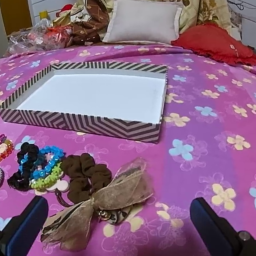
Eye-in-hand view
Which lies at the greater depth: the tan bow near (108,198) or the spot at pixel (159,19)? The spot at pixel (159,19).
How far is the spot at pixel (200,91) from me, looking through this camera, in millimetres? 375 millimetres.
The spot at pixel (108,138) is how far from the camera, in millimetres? 263 millimetres.
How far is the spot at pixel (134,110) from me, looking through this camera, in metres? 0.314 metres.
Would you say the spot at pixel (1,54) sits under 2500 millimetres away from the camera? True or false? True.
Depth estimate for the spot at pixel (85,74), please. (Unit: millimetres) 450 millimetres.
